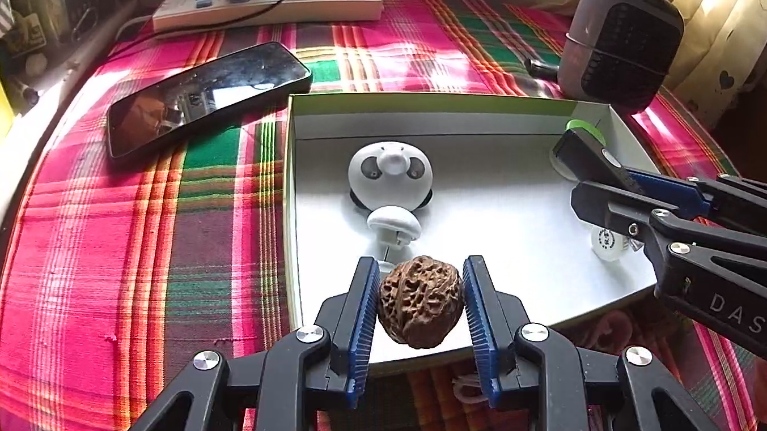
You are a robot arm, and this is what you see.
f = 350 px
Find the true width of the wrinkled brown walnut at pixel column 420, row 297.
a) 0.1 inches b) 0.2 inches c) 1.1 inches d) 0.5 inches
c
the depth at the wrinkled brown walnut at pixel column 420, row 297?
a) 15.8 inches b) 4.0 inches c) 7.9 inches
b
